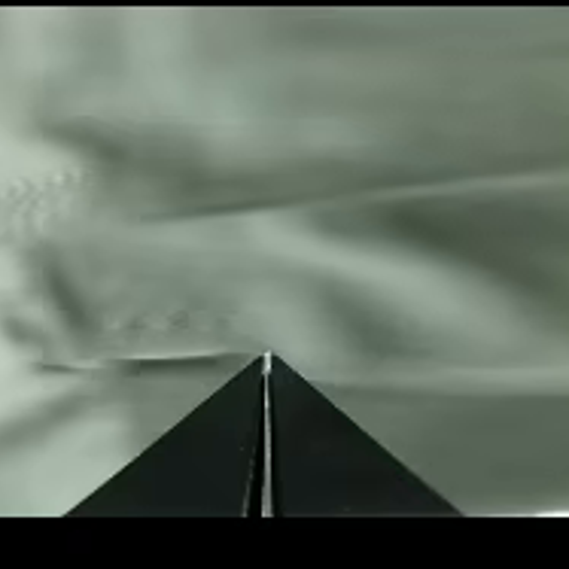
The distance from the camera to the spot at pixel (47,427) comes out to 24.5 cm.
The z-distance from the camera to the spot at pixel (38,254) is 23.7 cm.
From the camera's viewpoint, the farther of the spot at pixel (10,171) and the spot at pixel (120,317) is the spot at pixel (120,317).
